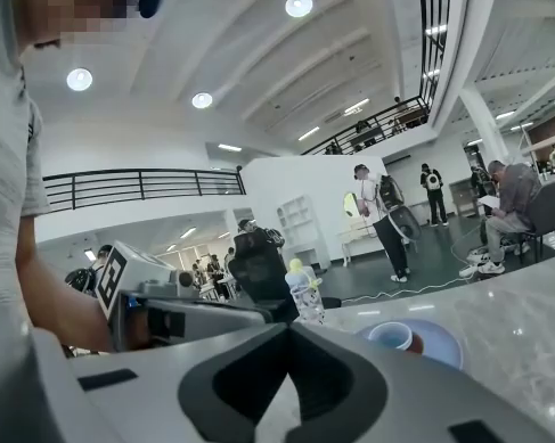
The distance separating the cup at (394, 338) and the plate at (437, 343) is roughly ten centimetres.
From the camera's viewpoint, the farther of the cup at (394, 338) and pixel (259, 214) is pixel (259, 214).
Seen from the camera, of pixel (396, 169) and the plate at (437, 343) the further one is pixel (396, 169).
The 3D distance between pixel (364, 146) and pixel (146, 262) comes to six hundred one centimetres.
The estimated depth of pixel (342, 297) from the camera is two hundred eighteen centimetres.
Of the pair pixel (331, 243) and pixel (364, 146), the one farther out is pixel (364, 146).
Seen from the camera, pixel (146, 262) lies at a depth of fifteen centimetres.
